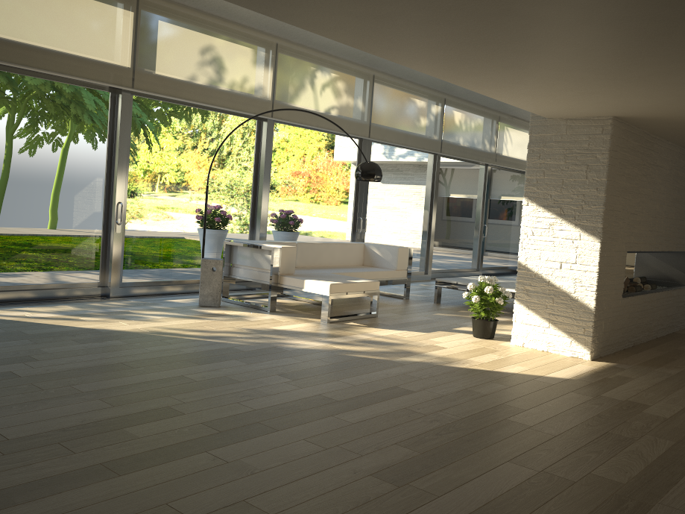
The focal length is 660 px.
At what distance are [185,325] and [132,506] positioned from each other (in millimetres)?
3324

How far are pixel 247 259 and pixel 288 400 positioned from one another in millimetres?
3388

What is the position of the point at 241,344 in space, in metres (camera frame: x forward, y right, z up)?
(4.98, -0.76, -0.65)

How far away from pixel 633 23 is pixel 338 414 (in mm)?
2315

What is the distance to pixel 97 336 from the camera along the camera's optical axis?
16.0 ft

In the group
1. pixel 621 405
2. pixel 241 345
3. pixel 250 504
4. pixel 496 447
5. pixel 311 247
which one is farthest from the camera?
pixel 311 247

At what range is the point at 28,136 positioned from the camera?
5967mm

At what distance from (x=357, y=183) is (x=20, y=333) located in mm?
5422

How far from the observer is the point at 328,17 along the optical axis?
3061mm

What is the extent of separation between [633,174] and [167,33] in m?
4.66

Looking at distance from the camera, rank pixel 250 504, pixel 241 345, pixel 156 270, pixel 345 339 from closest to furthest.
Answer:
pixel 250 504 < pixel 241 345 < pixel 345 339 < pixel 156 270

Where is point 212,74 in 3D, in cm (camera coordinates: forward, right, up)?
(713, -142, 199)

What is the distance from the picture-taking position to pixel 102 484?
2.43 m

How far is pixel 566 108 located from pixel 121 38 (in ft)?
13.6

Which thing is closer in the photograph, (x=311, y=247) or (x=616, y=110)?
(x=616, y=110)

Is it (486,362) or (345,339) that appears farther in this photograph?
(345,339)

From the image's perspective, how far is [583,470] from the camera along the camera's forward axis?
294 cm

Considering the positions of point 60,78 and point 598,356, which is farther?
point 60,78

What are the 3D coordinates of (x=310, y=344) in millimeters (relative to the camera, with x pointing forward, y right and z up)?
(5169, -250, -679)

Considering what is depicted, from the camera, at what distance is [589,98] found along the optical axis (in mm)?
4573

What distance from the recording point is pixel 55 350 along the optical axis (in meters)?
4.36

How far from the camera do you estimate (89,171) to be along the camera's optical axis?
6.45 meters

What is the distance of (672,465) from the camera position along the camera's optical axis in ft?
10.2
